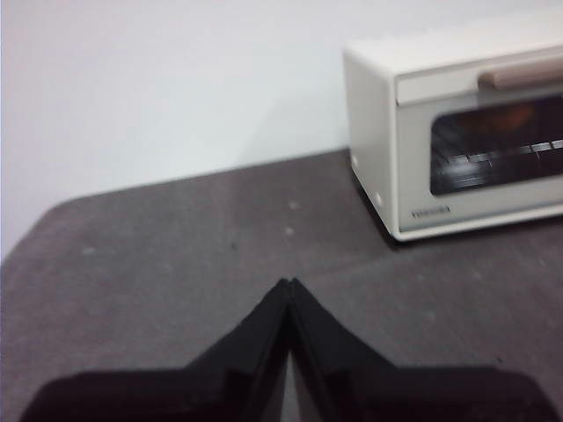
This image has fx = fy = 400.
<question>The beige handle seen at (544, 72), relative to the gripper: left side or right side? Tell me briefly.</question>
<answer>Right, I think.</answer>
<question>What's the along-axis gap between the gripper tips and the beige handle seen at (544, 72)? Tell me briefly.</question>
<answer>Looks like 257 mm.</answer>
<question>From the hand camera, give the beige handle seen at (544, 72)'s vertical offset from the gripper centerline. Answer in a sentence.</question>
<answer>Move 63 mm up.</answer>
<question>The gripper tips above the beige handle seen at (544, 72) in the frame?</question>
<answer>No.</answer>
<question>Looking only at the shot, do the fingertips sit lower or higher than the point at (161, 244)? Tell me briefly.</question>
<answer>The fingertips are lower in the shot.</answer>
